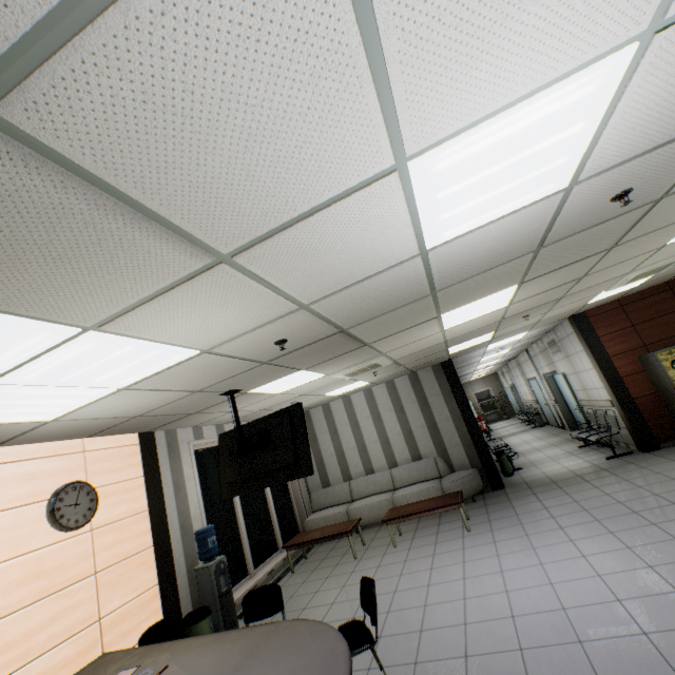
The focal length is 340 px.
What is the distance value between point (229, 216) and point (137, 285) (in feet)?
2.23

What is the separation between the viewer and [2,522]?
3605mm

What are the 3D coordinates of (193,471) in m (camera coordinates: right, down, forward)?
(-2.63, 2.46, 6.17)

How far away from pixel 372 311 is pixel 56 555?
181 inches

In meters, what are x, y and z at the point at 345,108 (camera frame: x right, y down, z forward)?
(0.03, -0.80, 1.18)

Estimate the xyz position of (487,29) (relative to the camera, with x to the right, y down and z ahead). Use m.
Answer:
(0.48, -0.98, 1.08)

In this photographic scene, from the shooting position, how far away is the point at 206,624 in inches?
187

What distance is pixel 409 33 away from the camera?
102 cm

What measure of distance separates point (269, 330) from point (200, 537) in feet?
14.4

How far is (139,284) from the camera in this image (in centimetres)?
177

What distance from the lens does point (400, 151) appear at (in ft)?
4.83

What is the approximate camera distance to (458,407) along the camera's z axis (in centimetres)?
865

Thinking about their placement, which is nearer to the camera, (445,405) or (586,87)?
(586,87)

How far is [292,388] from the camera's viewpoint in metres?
5.96

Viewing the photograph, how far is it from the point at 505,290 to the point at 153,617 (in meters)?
6.38

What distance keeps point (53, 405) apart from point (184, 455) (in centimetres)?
342

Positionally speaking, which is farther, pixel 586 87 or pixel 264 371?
pixel 264 371

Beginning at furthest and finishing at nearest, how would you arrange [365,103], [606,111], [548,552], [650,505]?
[650,505] > [548,552] > [606,111] > [365,103]

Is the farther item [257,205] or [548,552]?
[548,552]

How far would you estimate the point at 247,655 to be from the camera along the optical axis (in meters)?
2.89

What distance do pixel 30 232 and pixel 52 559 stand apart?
4457 millimetres

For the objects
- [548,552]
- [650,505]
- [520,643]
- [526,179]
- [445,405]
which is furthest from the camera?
[445,405]

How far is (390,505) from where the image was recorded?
26.3 feet
